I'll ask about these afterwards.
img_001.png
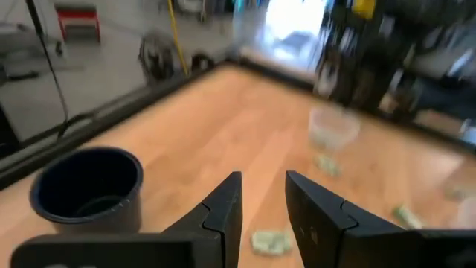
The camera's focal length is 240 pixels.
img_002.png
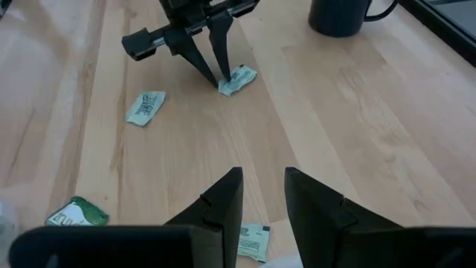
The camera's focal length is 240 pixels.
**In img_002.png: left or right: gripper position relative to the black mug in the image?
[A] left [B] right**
[A]

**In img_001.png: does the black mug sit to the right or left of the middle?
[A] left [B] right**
[A]

